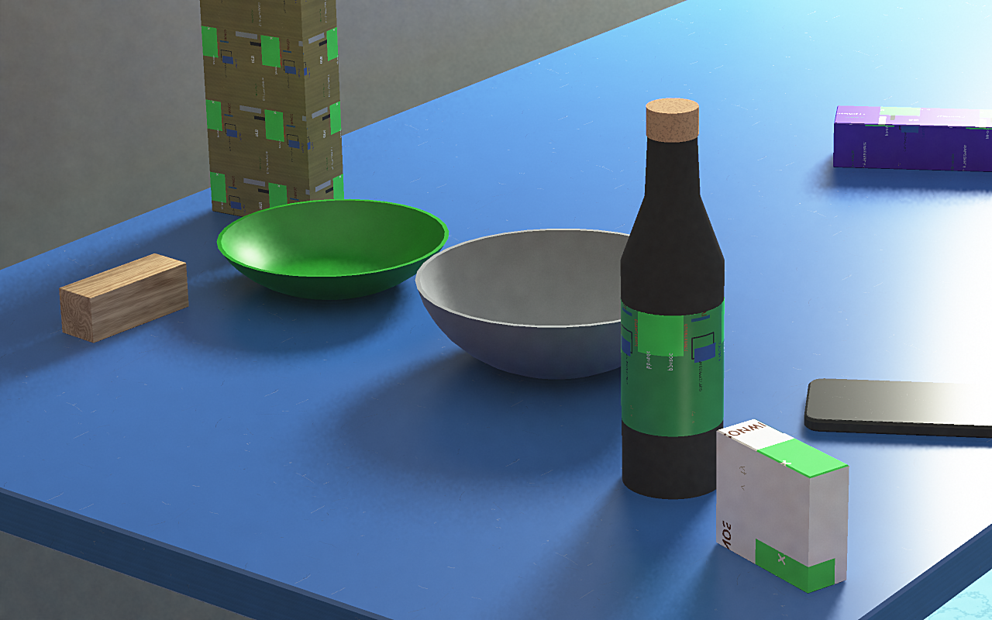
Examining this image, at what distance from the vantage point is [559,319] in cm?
199.4

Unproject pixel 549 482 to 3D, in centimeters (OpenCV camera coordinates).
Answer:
(3.2, 10.2, 176.1)

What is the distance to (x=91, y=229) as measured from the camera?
2.31m

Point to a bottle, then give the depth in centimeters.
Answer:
(672, 319), 169.4 centimeters

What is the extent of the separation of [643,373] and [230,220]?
1.928ft

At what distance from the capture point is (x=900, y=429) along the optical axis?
71.38 inches

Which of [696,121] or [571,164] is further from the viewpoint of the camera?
[571,164]

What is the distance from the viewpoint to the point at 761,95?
248.5cm

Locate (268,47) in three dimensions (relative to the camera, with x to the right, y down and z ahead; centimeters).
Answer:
(-16.5, -19.1, 215.8)

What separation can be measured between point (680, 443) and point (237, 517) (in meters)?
0.26

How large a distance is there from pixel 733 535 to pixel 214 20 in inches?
27.69

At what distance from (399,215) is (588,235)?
184 millimetres

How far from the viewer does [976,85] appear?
8.197ft

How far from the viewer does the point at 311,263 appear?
6.931ft

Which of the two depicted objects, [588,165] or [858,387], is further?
[588,165]

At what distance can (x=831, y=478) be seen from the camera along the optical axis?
160.0 centimetres

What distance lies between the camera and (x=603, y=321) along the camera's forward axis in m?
1.99

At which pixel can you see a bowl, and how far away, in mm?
[332,246], 2136 mm

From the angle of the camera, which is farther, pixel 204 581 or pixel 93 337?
pixel 93 337
